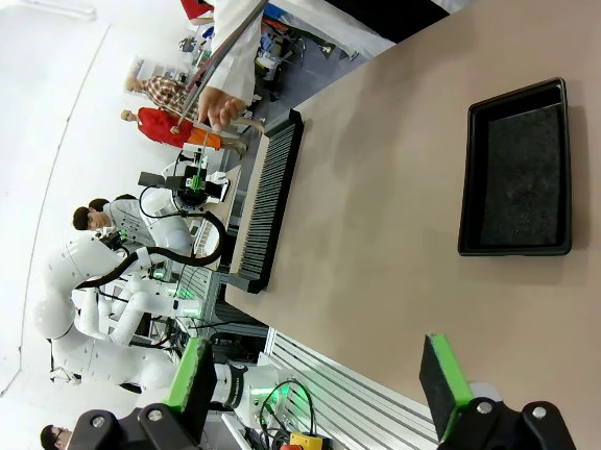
Operator: From where the camera sits, does the spot at pixel (x=224, y=179) lie nearer than the spot at pixel (x=459, y=116)?
Robot: no
Operator: Tell me the distance from the camera to the spot at pixel (x=217, y=144).
Robot: about 4.72 meters
Operator: quick check: the spot at pixel (x=499, y=335) or the spot at pixel (x=20, y=161) closer to cam?
Robot: the spot at pixel (x=499, y=335)
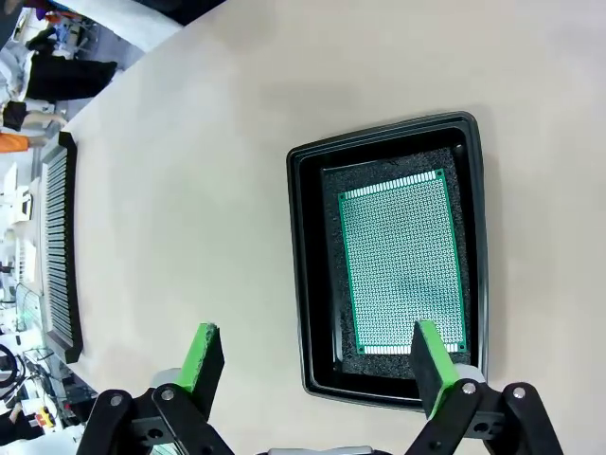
Operator: From where the camera sits, does the spot at pixel (x=181, y=265) lie nearer than the spot at pixel (x=452, y=72)?
Robot: no
Operator: Tell me the distance from the camera to the spot at pixel (x=28, y=349).
Robot: about 1.32 meters
Operator: quick check: the spot at pixel (x=127, y=124) or the spot at pixel (x=527, y=229) closer to cam?
Robot: the spot at pixel (x=527, y=229)
